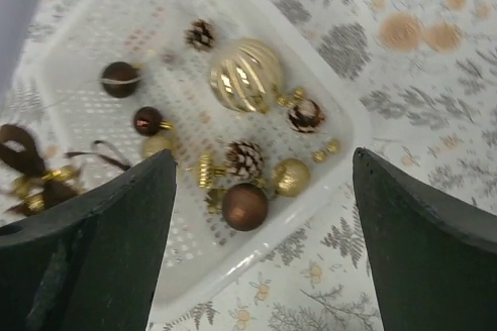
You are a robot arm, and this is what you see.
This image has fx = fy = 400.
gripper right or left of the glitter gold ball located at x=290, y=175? left
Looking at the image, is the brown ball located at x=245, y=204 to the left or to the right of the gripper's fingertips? left
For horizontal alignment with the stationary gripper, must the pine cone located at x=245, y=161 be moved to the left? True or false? False
